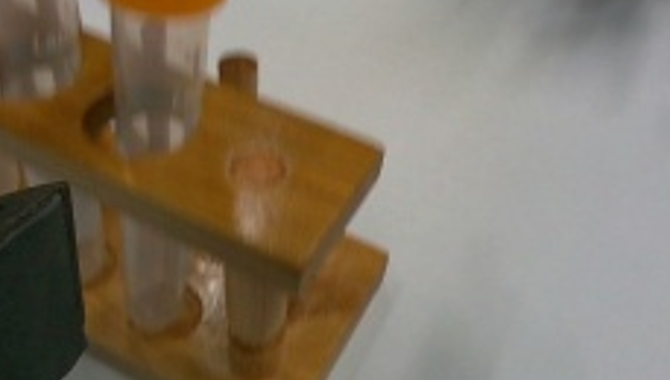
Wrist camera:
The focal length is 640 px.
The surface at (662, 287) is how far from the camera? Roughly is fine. 21 cm
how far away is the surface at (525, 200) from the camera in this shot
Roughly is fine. 24 cm
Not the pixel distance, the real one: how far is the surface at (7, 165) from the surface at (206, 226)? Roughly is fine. 9 cm
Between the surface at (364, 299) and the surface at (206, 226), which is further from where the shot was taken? the surface at (364, 299)
